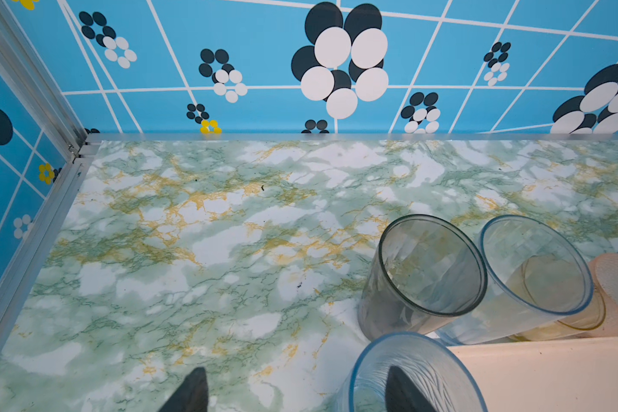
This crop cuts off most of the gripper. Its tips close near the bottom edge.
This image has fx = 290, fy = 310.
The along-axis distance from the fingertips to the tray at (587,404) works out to 11.7 cm.
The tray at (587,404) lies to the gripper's right.
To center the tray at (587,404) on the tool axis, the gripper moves 30.1 cm right and 20.8 cm down.
